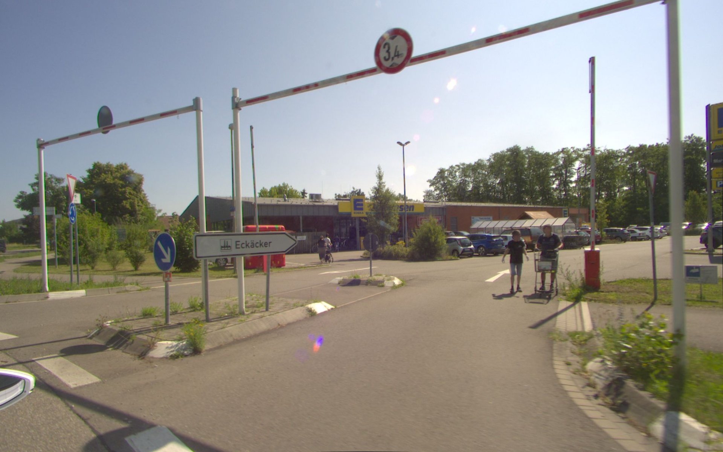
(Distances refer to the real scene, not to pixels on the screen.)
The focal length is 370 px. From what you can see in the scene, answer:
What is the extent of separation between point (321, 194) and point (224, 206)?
11.0 metres

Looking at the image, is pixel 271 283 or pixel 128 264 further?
pixel 128 264

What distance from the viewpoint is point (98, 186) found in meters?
49.1

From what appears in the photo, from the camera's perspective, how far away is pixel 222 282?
12.6m

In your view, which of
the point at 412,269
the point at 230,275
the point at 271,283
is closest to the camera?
the point at 271,283

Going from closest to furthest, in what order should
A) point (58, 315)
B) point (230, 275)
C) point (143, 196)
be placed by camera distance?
1. point (58, 315)
2. point (230, 275)
3. point (143, 196)

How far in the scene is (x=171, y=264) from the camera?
577 centimetres

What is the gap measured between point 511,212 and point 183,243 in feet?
190

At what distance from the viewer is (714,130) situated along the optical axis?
67.0 ft

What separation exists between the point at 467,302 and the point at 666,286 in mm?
6341

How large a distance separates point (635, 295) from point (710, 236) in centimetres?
1719

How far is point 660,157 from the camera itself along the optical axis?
259 feet

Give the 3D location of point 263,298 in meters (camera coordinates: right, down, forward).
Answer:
(-2.17, 1.39, 8.17)

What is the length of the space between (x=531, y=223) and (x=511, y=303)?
28895 millimetres

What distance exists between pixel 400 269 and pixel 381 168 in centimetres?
1338

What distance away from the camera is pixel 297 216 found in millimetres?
41612

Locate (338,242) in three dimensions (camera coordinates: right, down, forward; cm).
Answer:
(-229, 88, 3639)

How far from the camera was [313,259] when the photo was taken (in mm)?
27690

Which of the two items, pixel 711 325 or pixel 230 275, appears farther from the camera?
pixel 230 275

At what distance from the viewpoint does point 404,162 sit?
2708 centimetres

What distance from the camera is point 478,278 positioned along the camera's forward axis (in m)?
13.2

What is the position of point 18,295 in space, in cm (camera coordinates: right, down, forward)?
(-857, 149, 922)

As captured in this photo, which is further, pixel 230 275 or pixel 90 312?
pixel 230 275
